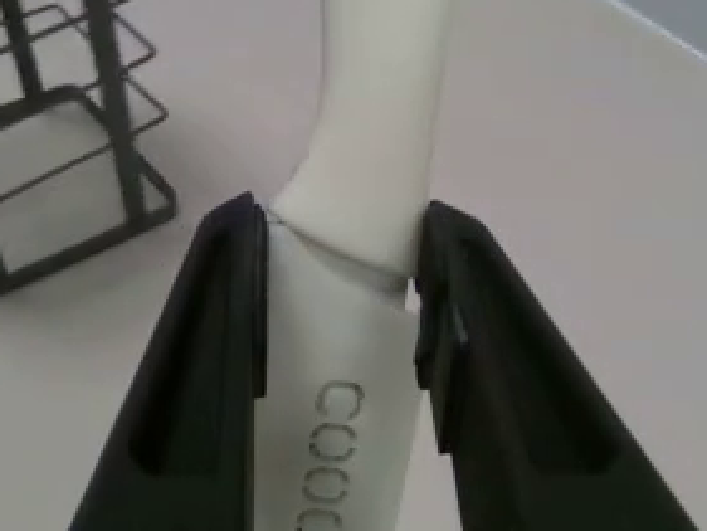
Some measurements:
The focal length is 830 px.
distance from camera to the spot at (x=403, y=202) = 12 cm.
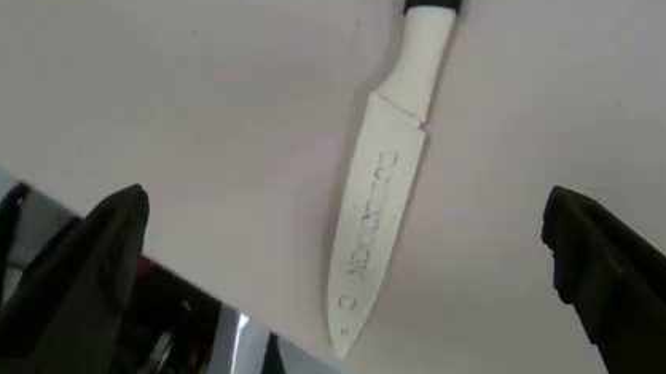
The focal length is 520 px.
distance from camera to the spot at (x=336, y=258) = 22 cm.
